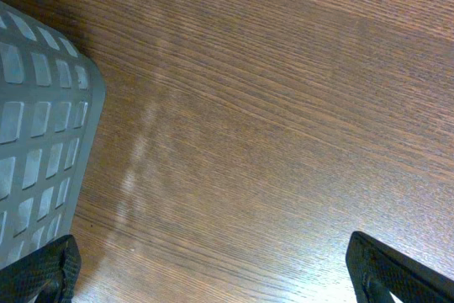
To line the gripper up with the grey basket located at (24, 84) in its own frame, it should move 10.6 centimetres left and 3.9 centimetres up.
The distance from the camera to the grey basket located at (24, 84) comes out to 15.2 centimetres.
